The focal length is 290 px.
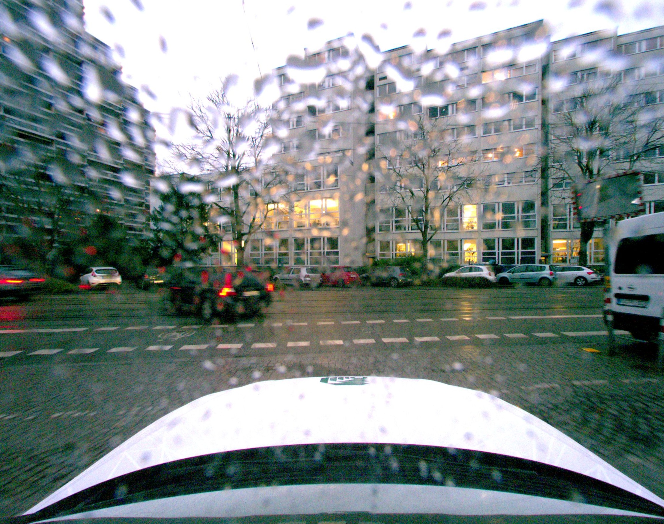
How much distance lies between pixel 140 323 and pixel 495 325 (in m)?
9.74

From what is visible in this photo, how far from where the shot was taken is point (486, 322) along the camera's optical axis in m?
7.77

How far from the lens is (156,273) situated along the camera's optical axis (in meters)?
18.8

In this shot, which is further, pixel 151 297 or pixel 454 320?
pixel 151 297

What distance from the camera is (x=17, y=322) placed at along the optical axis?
858 cm

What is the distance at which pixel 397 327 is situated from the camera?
739 centimetres

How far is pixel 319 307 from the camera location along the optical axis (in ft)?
34.7

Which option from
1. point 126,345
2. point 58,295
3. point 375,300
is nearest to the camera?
point 126,345

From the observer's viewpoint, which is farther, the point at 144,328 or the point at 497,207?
the point at 497,207

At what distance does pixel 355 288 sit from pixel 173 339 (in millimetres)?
13358

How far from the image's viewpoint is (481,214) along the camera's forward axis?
30761mm

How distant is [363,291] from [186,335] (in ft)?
37.9

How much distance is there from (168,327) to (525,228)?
32.7 metres

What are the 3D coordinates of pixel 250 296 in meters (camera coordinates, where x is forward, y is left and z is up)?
(8.26, 2.29, -0.96)

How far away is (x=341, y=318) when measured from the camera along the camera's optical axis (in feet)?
28.2

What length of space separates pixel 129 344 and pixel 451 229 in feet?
104

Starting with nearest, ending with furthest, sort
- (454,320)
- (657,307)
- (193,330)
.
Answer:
(657,307), (193,330), (454,320)

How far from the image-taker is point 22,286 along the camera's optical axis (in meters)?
12.7

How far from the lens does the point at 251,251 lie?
32.3m

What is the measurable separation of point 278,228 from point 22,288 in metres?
20.1

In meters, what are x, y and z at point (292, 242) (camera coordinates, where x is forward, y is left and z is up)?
(29.91, 3.97, 1.90)

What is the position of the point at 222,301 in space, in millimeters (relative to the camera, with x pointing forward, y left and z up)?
(7864, 2907, -1040)

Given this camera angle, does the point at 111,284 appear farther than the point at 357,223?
No
